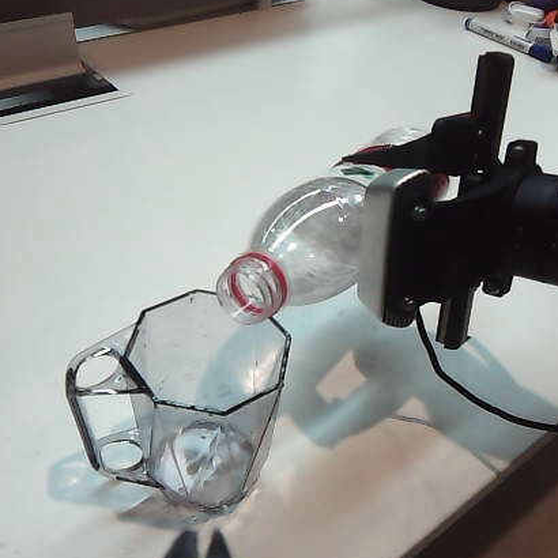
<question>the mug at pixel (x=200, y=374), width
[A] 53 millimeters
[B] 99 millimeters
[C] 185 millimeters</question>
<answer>[B] 99 millimeters</answer>
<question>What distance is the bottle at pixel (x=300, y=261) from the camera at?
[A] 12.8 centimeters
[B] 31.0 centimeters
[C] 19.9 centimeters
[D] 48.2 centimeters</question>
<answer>[B] 31.0 centimeters</answer>
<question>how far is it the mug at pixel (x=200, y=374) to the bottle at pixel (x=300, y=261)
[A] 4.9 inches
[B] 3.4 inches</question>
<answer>[B] 3.4 inches</answer>
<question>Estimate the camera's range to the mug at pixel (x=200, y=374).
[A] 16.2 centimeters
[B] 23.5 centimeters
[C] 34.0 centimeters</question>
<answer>[C] 34.0 centimeters</answer>
